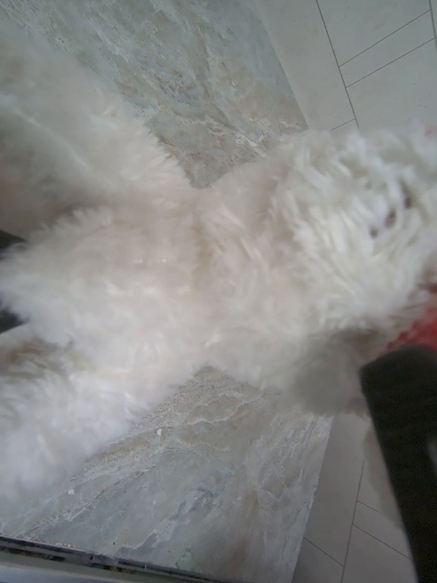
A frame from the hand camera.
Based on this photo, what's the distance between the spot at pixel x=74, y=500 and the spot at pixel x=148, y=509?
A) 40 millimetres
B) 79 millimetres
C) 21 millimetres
B

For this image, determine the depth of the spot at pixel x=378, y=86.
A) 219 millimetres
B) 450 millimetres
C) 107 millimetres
B

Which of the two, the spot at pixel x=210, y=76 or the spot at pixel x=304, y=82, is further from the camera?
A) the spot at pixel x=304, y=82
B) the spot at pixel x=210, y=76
A

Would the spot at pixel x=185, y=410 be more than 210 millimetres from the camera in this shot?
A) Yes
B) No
A

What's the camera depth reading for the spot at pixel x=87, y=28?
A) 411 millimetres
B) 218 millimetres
B

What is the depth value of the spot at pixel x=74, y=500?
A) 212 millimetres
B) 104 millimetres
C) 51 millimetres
A

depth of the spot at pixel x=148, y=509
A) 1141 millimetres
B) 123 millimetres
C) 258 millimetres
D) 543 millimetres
C

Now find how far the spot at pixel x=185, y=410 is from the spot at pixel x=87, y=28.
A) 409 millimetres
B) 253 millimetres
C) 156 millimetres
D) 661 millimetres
A

